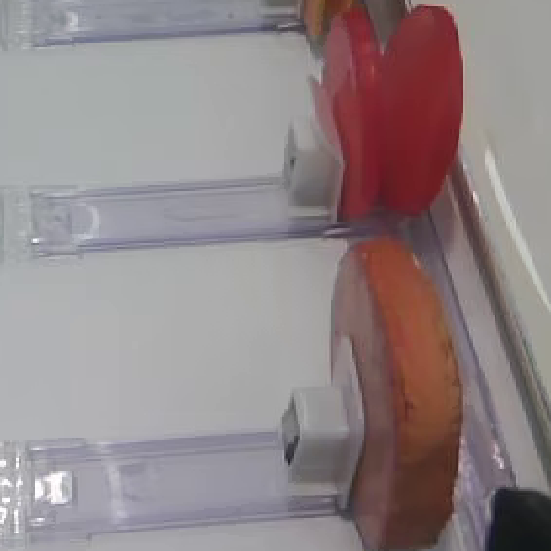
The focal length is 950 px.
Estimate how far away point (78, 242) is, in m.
0.405
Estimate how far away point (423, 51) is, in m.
0.358
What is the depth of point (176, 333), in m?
0.378
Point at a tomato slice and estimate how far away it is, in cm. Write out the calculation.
Pixel: (421, 65)
Edge pixels: (421, 6), (421, 211)
Apparent size = 211 - 6 = 205 px
Actual size ≈ 7.9 cm
Depth = focal length * actual size / apparent size = 950 * 7.9 / 205 = 36.6 cm
